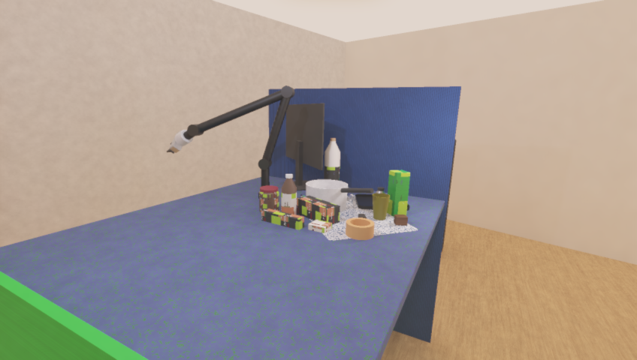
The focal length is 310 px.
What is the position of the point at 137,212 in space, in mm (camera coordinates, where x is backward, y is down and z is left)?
(-1336, 143, 789)

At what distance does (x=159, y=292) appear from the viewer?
0.757m

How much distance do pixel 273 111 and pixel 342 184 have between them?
898 mm

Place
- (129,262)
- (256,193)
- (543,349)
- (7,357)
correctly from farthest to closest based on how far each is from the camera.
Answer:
(543,349), (256,193), (129,262), (7,357)

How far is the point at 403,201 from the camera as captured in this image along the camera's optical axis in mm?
1365

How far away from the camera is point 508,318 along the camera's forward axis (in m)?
2.155

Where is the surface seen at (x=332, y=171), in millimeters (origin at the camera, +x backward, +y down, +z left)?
(-1706, -48, -78)

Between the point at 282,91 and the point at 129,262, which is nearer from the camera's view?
the point at 129,262

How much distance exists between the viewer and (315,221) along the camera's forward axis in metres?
1.215

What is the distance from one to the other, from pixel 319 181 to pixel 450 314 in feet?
4.837

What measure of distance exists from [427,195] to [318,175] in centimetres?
70.3

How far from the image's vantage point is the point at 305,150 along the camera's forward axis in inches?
70.79

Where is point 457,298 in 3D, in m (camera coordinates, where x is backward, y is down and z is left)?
(-2.379, 0.920, -1.084)

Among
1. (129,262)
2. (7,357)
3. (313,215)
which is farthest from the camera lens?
(313,215)

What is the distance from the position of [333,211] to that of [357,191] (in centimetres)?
14.9

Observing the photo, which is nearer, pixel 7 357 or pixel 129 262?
pixel 7 357

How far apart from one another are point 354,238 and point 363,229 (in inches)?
1.89

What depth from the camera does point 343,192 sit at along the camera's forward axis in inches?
54.33

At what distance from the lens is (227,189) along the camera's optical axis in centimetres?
177.4

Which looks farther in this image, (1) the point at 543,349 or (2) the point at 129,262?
(1) the point at 543,349

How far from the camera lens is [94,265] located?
877 millimetres

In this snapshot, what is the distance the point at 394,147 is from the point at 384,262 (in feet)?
3.214

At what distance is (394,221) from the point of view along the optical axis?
4.188 feet
